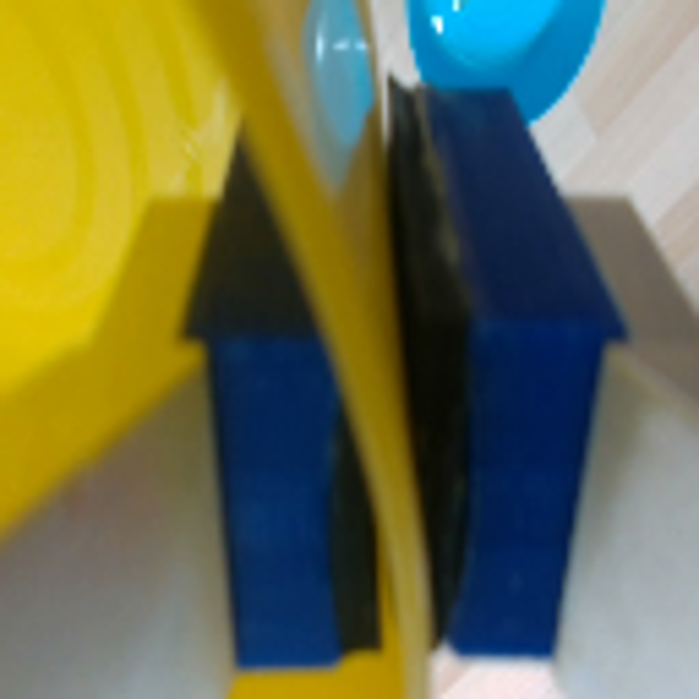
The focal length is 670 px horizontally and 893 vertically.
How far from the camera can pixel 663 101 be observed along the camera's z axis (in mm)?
453

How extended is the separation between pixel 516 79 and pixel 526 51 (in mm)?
14

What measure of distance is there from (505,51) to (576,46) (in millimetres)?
45

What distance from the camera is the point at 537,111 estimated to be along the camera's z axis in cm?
42.8

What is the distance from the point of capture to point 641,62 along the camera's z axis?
0.443m

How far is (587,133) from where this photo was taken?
0.463 m

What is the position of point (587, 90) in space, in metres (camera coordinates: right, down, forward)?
(0.156, -0.128, 0.450)

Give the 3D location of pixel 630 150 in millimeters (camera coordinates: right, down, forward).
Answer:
(192, -102, 467)

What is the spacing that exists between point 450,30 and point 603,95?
0.356 ft

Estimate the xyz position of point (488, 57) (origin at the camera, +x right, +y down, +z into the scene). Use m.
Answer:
(0.090, -0.142, 0.442)

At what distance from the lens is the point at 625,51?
0.440 m

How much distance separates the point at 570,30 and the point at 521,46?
3.2 cm

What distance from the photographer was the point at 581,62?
1.356ft

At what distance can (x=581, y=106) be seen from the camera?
45.5 cm

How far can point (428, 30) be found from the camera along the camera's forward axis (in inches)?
17.07

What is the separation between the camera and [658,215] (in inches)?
19.17
